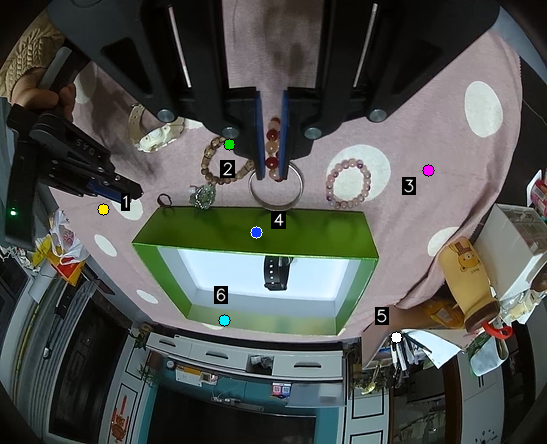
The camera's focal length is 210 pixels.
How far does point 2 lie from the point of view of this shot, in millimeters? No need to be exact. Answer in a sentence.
From the lens, point 2 is about 201 millimetres away.
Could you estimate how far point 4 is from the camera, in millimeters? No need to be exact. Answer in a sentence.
Along the camera's viewing axis, point 4 is 216 millimetres out.
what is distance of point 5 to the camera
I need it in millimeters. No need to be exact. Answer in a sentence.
The depth of point 5 is 339 millimetres.
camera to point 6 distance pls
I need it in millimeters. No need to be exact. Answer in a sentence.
Point 6 is at a depth of 340 millimetres.
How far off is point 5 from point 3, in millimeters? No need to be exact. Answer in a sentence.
The actual distance between point 3 and point 5 is close to 343 millimetres.
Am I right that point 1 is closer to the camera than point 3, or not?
No.
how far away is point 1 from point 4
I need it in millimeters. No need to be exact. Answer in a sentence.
The distance of point 4 from point 1 is about 298 millimetres.
